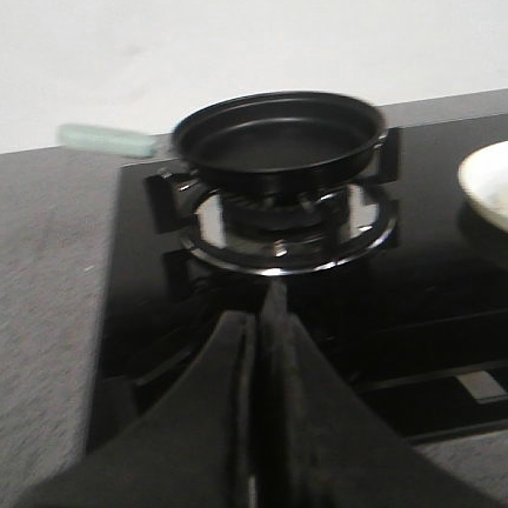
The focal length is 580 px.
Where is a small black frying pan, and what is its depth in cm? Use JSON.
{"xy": [286, 142], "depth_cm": 48.8}
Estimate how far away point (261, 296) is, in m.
0.396
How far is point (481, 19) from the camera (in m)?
0.722
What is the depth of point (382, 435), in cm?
7.3
